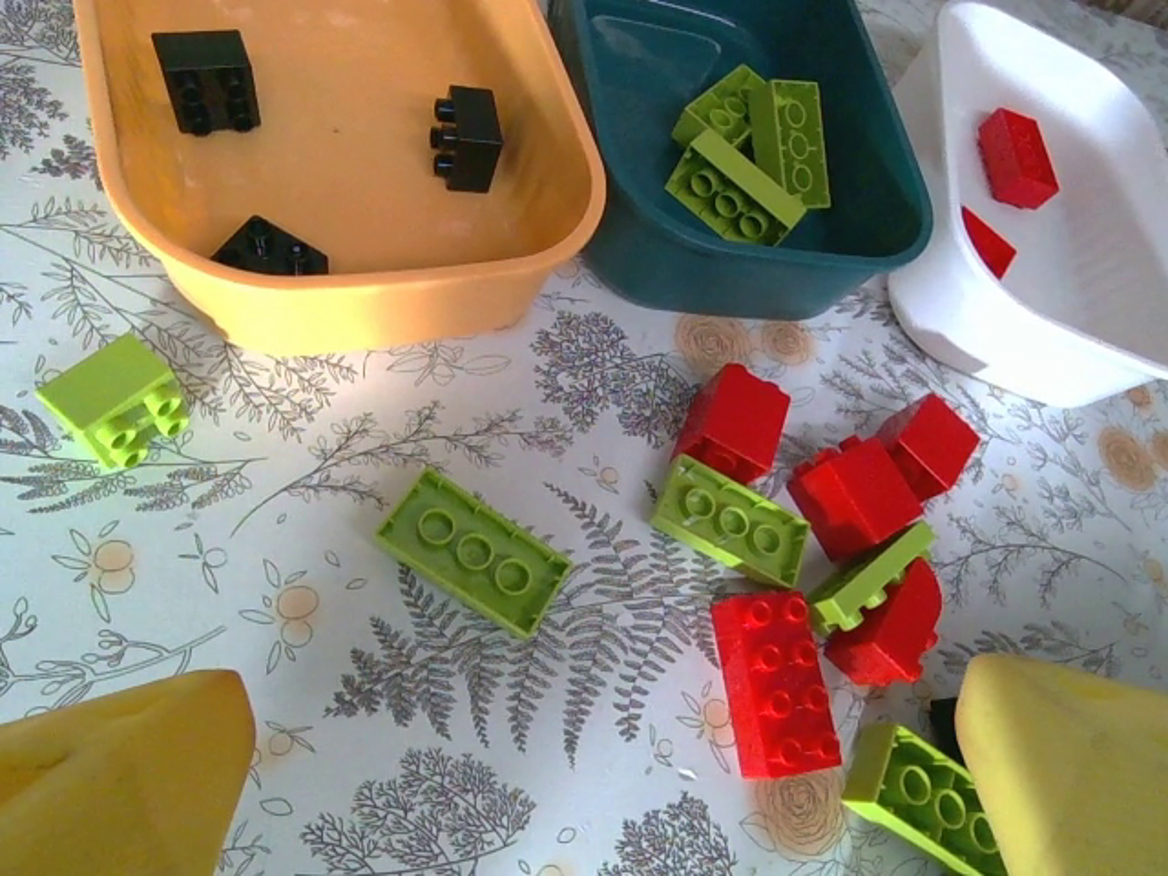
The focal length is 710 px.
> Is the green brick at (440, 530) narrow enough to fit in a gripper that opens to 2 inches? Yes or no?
yes
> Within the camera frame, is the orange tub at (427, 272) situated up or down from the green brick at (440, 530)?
up
